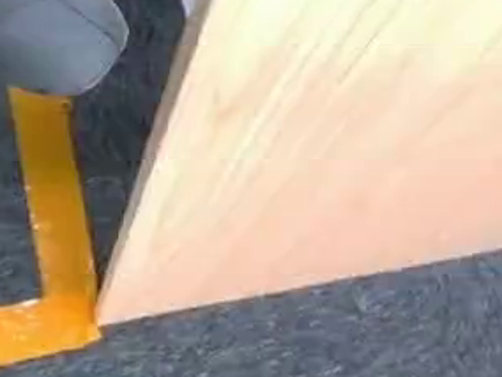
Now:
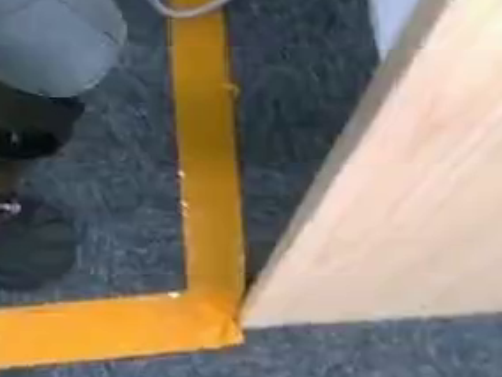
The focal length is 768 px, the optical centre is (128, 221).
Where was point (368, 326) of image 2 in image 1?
[213, 310]
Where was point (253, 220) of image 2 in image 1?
[99, 225]
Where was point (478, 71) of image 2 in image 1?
[248, 63]
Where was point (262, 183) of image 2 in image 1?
[103, 189]
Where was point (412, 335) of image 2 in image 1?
[253, 313]
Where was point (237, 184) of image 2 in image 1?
[80, 193]
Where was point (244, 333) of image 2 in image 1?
[102, 331]
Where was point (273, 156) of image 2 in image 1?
[110, 163]
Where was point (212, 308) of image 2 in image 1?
[69, 311]
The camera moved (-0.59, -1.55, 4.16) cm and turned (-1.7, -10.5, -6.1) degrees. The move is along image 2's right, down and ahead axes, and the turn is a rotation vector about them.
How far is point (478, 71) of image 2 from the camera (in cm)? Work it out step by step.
Match in image 1: (248, 63)
Lens distortion: small
Without the rotation = (248, 63) rotated by (1.7, 10.5, 6.1) degrees = (418, 53)
Parallax in x = 418 - 478 = -60 px
Pixels from centre = 418 - 128 = 290 px
Depth = (focal length * move right - pixels from centre * move ahead) / parallax = (768 * (-0.59) - 290 * 4.16) / (-60) = (-453.12 - 1206.4) / (-60) = -1659.52 / (-60) = 27.7 cm
